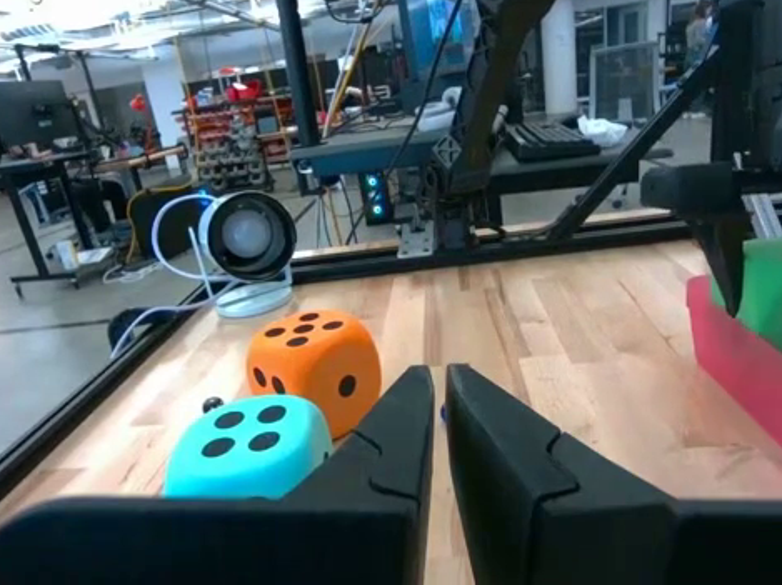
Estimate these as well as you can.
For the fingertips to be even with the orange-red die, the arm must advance 25 centimetres.
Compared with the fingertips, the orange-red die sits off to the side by 7 centimetres left.
